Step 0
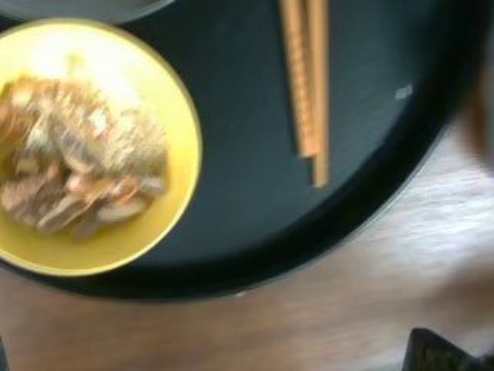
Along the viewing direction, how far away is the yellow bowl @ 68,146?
About 254 millimeters.

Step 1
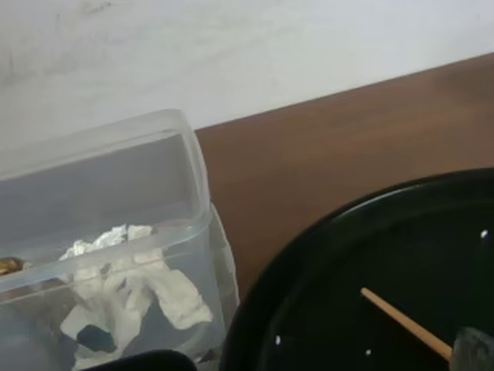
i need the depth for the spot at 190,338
About 316 millimeters.

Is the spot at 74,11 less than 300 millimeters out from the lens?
No.

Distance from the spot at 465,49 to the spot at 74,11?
About 485 millimeters.

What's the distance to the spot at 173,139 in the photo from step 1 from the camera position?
About 409 millimeters.

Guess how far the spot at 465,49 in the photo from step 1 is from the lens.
About 657 millimeters.

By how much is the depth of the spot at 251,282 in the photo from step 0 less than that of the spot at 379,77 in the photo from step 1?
351 millimeters.

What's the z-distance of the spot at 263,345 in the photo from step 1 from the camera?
About 312 millimeters.

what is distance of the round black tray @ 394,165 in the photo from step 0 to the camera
About 312 millimeters.

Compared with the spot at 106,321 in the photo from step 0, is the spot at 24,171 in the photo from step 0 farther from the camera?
No.

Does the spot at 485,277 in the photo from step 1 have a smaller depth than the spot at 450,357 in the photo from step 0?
No.

